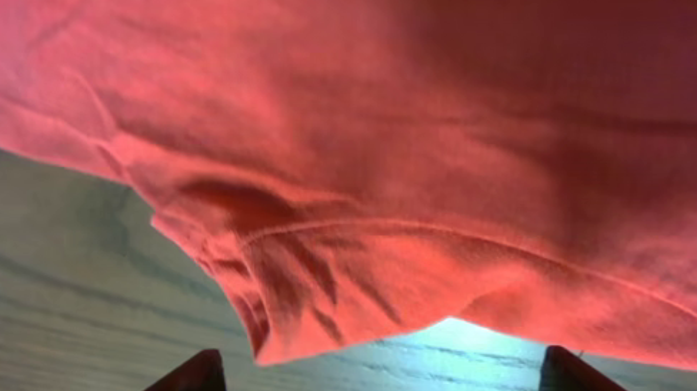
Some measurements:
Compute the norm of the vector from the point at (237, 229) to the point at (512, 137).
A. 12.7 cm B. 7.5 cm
B. 7.5 cm
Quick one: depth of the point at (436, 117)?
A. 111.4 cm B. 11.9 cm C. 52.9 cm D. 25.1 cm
B. 11.9 cm
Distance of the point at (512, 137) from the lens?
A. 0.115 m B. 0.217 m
A. 0.115 m
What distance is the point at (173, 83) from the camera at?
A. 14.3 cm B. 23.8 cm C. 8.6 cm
A. 14.3 cm
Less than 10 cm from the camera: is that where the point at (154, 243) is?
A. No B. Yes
A. No
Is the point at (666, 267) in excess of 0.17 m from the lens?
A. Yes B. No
B. No
